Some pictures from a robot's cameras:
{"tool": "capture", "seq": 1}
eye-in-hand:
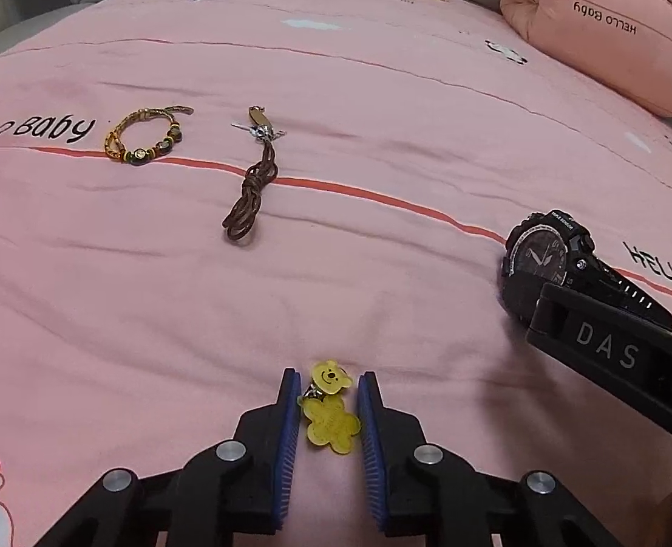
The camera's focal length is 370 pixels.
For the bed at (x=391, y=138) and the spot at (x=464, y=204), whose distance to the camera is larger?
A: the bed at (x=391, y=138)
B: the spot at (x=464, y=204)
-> A: the bed at (x=391, y=138)
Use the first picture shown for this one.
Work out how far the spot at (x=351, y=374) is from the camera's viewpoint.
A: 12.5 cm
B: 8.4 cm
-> A: 12.5 cm
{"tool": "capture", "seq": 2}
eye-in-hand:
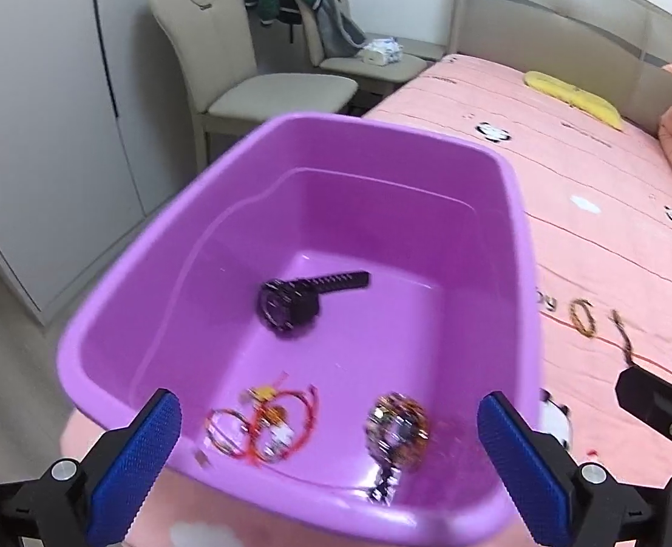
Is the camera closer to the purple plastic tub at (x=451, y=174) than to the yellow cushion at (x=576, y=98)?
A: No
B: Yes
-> B: Yes
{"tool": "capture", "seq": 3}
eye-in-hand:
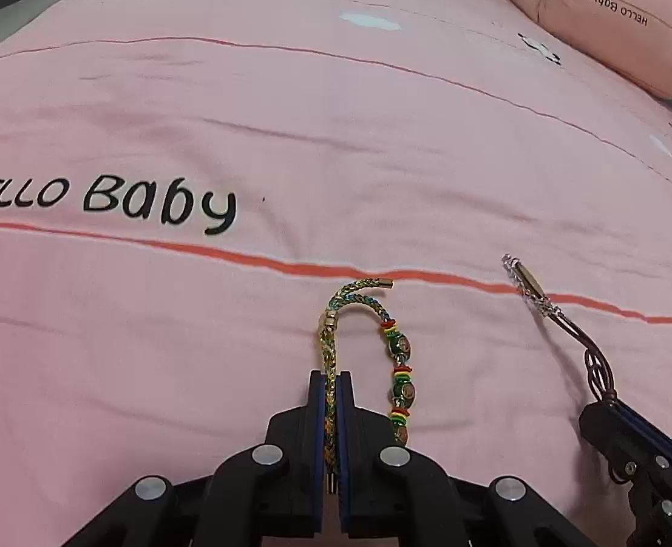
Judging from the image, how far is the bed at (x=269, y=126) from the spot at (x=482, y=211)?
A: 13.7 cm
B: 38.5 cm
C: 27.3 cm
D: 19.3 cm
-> A: 13.7 cm
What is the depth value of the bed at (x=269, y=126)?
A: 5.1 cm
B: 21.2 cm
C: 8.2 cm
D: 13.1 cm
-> B: 21.2 cm
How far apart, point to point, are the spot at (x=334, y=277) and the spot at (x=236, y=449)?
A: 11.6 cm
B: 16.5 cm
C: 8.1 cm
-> C: 8.1 cm
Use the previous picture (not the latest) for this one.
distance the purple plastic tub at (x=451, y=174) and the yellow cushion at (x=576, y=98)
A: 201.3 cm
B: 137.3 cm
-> B: 137.3 cm
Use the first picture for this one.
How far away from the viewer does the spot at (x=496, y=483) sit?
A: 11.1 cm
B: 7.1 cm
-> B: 7.1 cm
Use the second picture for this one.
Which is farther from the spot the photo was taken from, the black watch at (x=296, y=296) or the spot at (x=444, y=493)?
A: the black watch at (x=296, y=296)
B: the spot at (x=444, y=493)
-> A: the black watch at (x=296, y=296)
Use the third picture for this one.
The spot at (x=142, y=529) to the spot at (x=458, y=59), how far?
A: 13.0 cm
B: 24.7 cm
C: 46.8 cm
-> C: 46.8 cm
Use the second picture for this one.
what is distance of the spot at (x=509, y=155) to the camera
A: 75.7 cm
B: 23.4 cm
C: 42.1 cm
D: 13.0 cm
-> A: 75.7 cm
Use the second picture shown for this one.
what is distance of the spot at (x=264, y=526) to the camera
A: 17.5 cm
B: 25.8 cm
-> B: 25.8 cm
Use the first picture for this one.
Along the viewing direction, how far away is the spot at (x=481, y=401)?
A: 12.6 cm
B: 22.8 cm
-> A: 12.6 cm
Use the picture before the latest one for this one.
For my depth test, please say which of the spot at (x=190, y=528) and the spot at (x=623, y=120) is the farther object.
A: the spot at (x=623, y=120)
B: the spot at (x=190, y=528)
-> A: the spot at (x=623, y=120)
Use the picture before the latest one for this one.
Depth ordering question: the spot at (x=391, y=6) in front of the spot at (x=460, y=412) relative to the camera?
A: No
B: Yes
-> A: No
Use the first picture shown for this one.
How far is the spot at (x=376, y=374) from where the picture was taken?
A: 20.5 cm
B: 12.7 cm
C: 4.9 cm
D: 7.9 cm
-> B: 12.7 cm
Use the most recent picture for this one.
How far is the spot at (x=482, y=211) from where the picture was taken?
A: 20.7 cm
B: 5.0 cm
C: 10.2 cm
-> A: 20.7 cm
